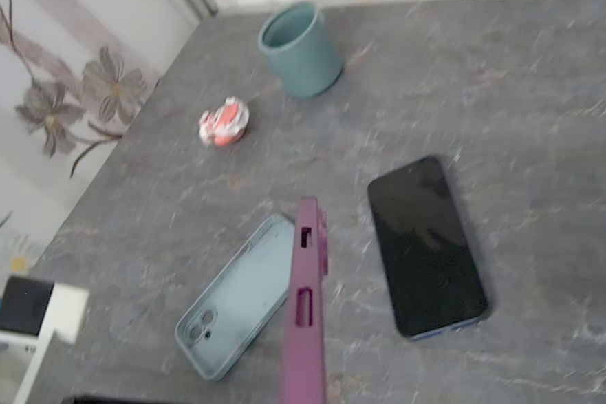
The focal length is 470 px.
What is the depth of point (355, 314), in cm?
38.4
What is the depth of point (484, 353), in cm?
32.4
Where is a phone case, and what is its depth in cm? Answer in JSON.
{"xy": [226, 317], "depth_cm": 44.3}
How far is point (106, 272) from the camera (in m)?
0.57
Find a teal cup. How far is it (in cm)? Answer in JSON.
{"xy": [295, 45], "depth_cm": 48.6}
